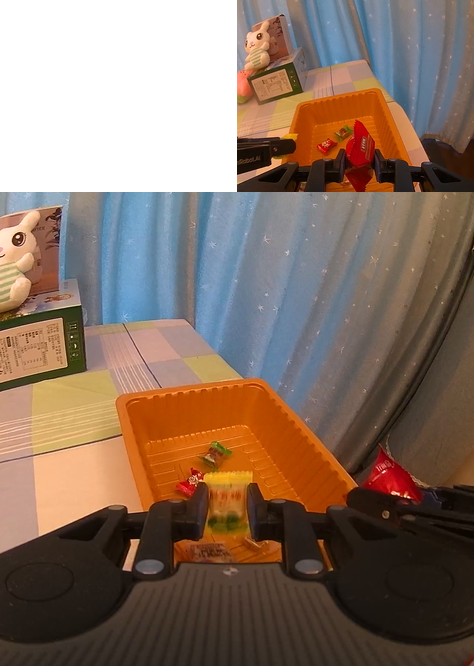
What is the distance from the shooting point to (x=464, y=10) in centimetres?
59.5

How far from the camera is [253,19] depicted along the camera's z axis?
30.32 inches

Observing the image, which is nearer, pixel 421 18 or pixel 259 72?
pixel 259 72

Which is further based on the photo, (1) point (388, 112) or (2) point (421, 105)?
(2) point (421, 105)

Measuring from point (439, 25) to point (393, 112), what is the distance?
59.5 centimetres

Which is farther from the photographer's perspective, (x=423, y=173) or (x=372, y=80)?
(x=372, y=80)

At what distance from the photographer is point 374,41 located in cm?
79.1

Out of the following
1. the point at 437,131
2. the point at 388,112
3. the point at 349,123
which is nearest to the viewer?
the point at 388,112

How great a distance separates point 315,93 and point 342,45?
39.9 cm

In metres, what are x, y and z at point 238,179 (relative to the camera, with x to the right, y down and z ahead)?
(-0.303, 0.202, 0.285)

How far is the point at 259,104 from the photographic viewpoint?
0.57 m

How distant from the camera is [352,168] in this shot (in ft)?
0.37

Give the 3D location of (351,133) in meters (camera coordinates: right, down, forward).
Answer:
(-0.009, 0.088, 0.370)

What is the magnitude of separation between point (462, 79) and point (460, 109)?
222 mm

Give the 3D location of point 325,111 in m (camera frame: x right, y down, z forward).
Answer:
(-0.078, 0.040, 0.408)

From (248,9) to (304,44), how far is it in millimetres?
508

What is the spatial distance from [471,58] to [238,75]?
1214 mm

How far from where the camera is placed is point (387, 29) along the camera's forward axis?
76.7 cm

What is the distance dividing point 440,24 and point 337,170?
2.799ft

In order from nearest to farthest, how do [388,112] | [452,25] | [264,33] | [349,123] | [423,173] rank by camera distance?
1. [423,173]
2. [388,112]
3. [349,123]
4. [264,33]
5. [452,25]

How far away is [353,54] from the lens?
84.2 cm

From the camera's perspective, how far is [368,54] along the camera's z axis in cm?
81.6

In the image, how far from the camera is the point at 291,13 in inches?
26.22
